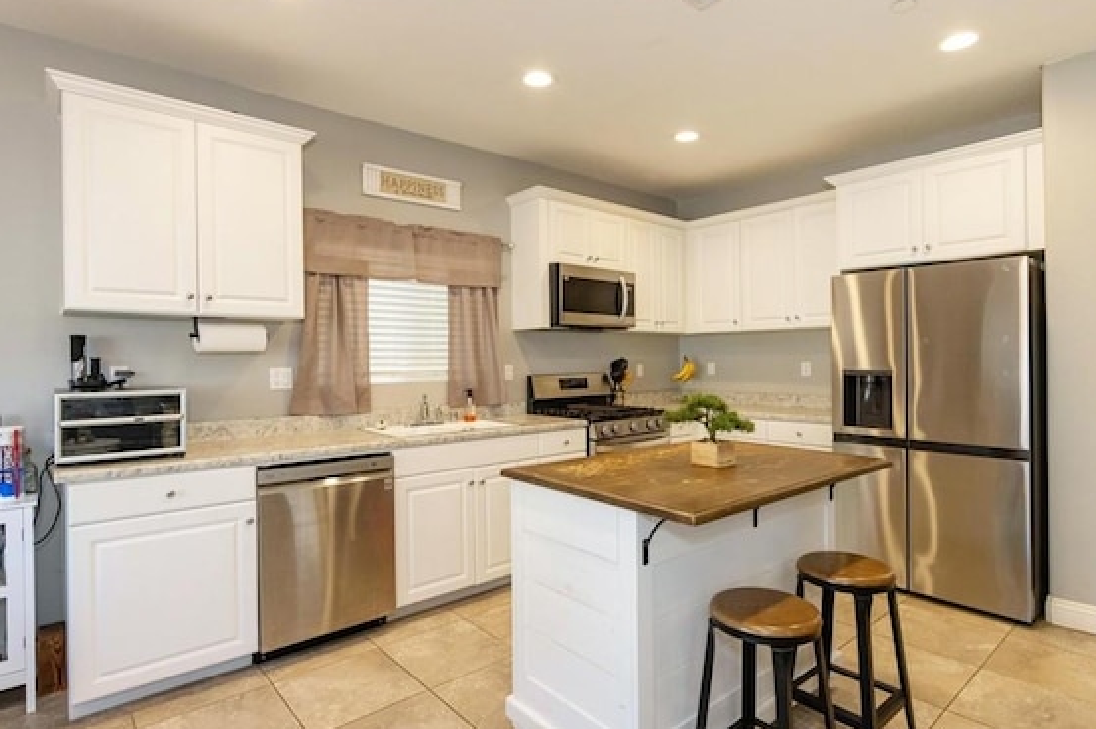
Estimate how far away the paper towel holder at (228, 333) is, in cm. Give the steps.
Endpoints: (190, 334), (267, 340)
Real span ≈ 36.5 cm
Span in the image = √((267 - 190)² + (340 - 334)²) = 77 px
Focal length ≈ 640 px
Distance = focal length · real span / span in the image = 640 · 36.5 / 77 = 303.4 cm
